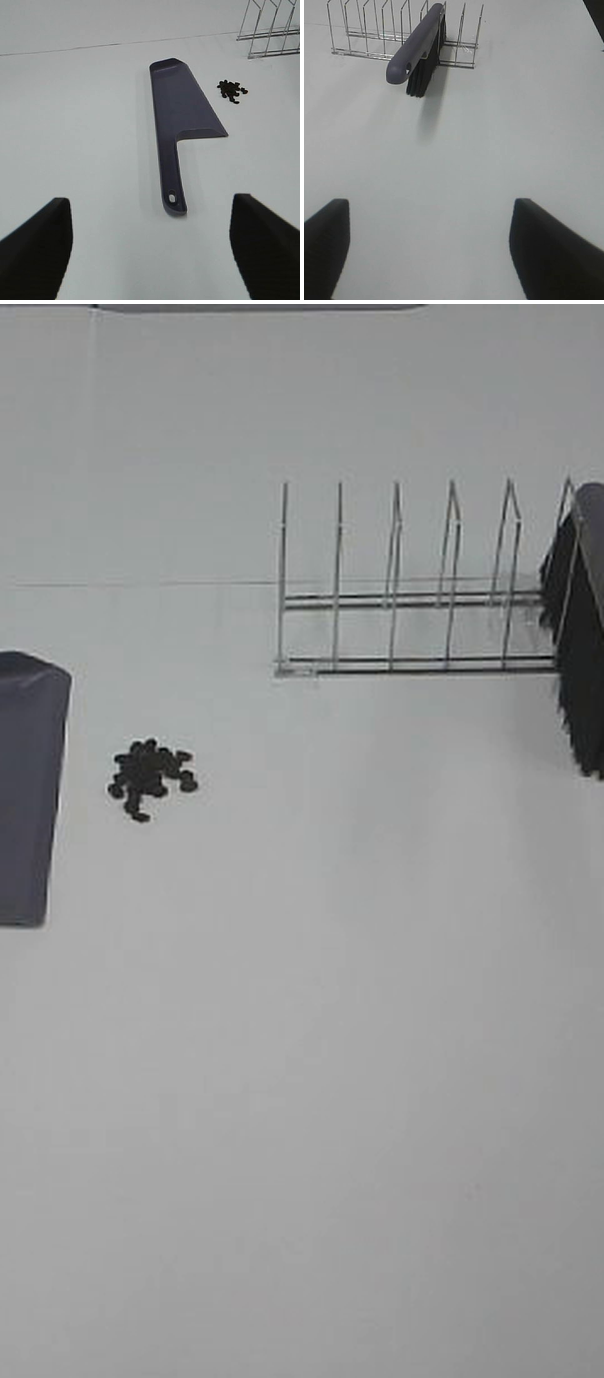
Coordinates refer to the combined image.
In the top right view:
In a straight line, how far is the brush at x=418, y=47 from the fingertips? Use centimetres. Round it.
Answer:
38
